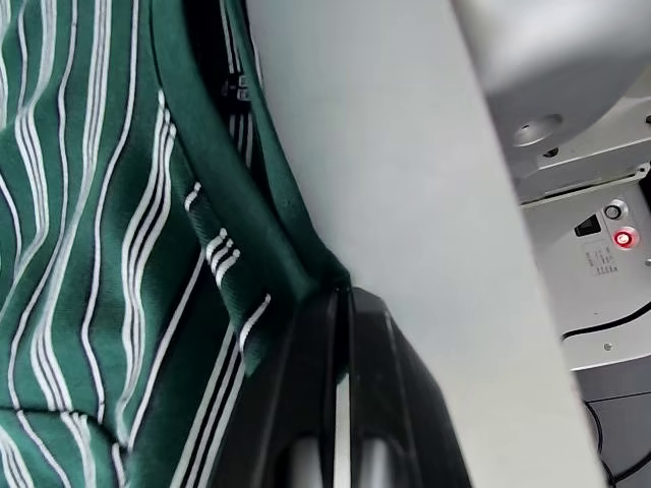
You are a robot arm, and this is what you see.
> What depth does the camera see pixel (83,302) at?
about 11.1 cm
> Based on this photo, what's the distance between pixel (197,140) and pixel (82,67)?
about 8.4 cm
> Checking: how far is pixel (122,333) from my camera right now?
about 10.5 cm
